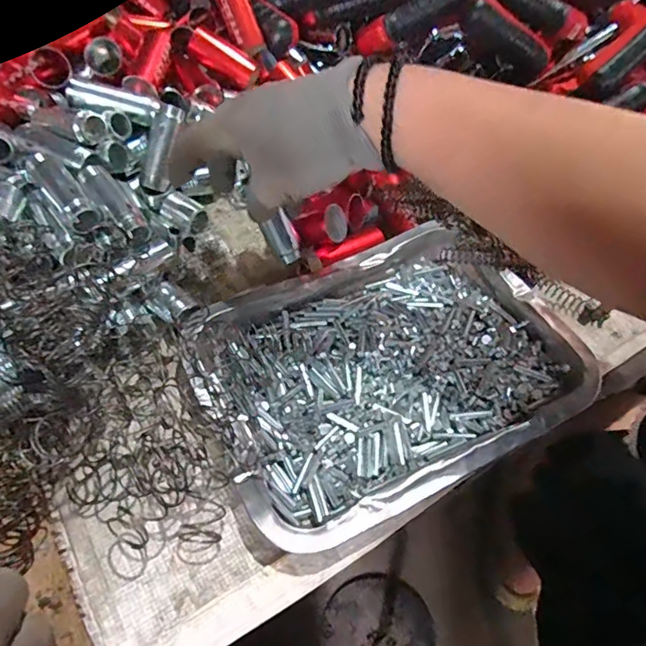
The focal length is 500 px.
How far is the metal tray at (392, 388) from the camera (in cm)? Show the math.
Edges: (236, 489), (571, 329)
True size ≈ 26.1 cm
Apparent size = √((571 − 236)² + (489 − 329)²) = 371 px
Distance = focal length × true size / apparent size = 500 × 26.1 / 371 = 35.2 cm
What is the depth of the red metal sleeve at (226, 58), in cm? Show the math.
Edges: (189, 36), (256, 79)
True size ≈ 7.2 cm
Apparent size = √((256 − 189)² + (79 − 36)²) = 80 px
Distance = focal length × true size / apparent size = 500 × 7.2 / 80 = 45.0 cm
